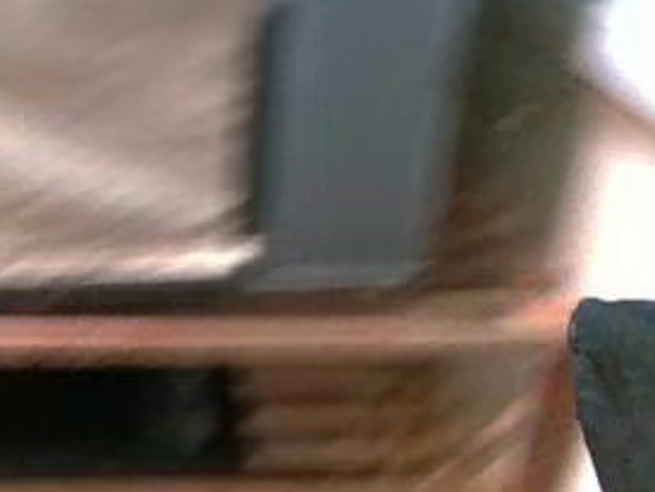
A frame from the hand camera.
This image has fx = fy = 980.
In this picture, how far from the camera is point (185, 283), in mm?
444mm
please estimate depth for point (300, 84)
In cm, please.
42.3cm
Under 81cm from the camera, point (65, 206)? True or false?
True
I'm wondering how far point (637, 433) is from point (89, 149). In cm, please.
33.4cm
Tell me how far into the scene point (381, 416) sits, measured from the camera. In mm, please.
730mm
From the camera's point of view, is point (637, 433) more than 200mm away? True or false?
False
